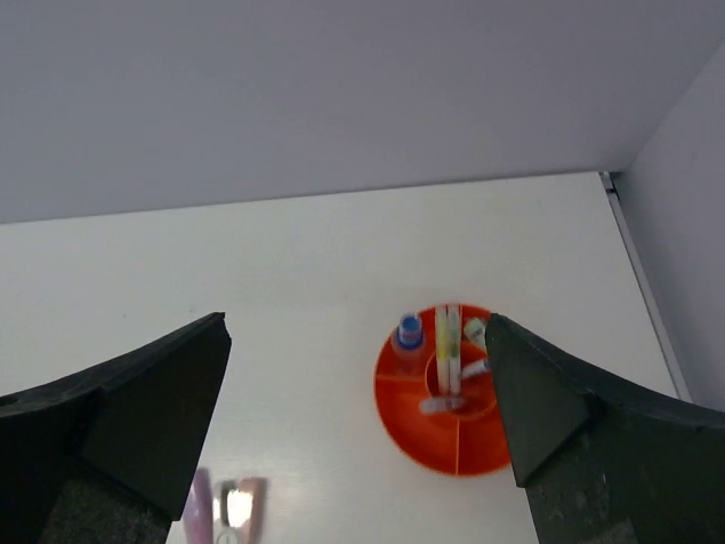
### How much distance separates the camera from the point at 79,64?
approximately 15.2 inches

### How far away does the point at 70,212 sit from the point where this was shot?
approximately 22.9 inches

### Farther one, the point at 252,262 or the point at 194,446?
the point at 252,262

### the point at 17,172 further than 50 inches from cam
(yes/no)
no

### How far off is the point at 143,375 from whoever took this picture?
approximately 3.8 inches

### Need depth of the point at 125,521 from the camera.
approximately 3.5 inches

